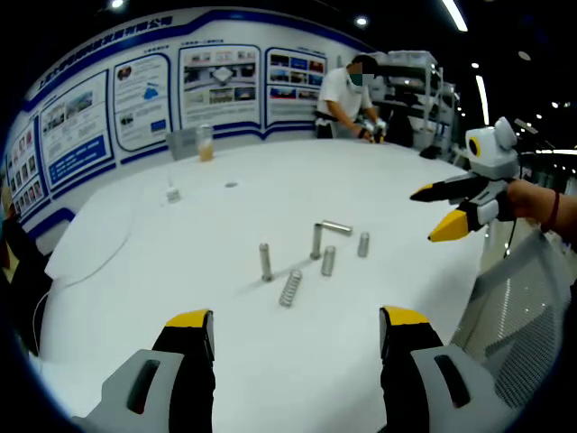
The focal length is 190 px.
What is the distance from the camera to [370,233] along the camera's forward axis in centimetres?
34.3

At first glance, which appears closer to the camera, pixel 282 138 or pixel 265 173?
pixel 265 173

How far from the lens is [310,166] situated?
0.697 m

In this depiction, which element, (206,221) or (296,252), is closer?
(296,252)

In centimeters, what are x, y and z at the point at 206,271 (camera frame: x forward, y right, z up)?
(25.7, -12.8, -7.6)

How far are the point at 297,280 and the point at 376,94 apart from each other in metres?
2.874

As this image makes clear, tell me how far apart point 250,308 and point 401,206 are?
0.430 m

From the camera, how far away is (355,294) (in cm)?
22.8

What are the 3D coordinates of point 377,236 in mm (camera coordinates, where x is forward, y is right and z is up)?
(333, 157, -29)

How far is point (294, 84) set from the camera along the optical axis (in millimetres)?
2050

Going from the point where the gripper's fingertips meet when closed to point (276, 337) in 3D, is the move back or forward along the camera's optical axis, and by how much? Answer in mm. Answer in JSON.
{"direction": "forward", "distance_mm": 64}

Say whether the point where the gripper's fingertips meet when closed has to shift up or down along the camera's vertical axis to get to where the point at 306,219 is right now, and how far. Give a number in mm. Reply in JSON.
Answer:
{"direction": "up", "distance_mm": 61}

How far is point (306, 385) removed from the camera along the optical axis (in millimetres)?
132

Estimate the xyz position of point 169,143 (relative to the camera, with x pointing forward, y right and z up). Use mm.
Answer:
(1206, -992, 617)

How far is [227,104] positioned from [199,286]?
86.28 inches

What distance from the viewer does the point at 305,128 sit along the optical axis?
251.3cm

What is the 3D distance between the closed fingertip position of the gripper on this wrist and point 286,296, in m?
0.115

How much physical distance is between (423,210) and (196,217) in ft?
1.843

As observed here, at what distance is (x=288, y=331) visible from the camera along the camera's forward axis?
0.186 m

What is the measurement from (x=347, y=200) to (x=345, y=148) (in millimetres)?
734

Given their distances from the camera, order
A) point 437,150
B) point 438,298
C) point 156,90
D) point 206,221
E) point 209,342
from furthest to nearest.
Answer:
point 156,90 > point 437,150 > point 206,221 > point 438,298 > point 209,342

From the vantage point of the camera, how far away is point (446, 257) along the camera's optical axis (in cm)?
27.3

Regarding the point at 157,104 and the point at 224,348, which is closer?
the point at 224,348

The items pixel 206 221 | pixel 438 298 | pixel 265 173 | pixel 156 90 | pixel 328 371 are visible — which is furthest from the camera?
pixel 156 90

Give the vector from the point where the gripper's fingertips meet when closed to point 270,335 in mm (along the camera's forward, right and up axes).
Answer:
(67, -28, -66)

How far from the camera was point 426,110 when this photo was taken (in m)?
1.467

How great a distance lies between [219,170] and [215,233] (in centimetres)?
40.4
